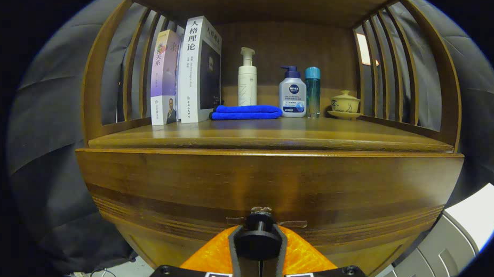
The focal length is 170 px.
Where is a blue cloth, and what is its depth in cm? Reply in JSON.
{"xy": [245, 112], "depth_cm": 32.1}
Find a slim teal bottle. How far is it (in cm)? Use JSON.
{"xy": [311, 71], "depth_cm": 33.9}
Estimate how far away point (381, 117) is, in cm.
33.9
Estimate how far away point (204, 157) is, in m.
0.149
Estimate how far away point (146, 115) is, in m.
0.305
